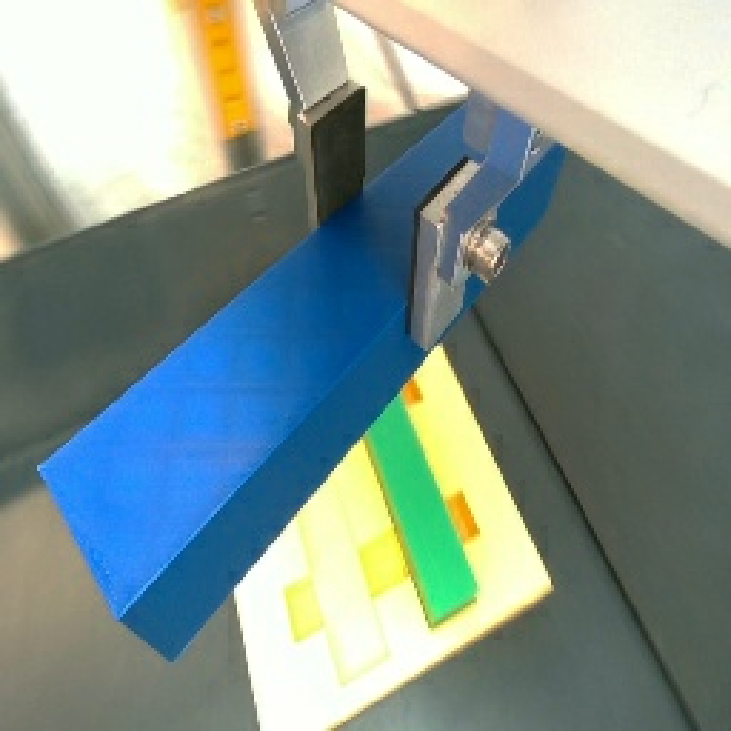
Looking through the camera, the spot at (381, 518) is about 36.8 cm away.
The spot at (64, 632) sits 38.4 cm from the camera.
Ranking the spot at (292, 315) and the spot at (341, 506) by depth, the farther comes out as the spot at (341, 506).
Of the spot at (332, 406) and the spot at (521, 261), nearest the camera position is the spot at (332, 406).
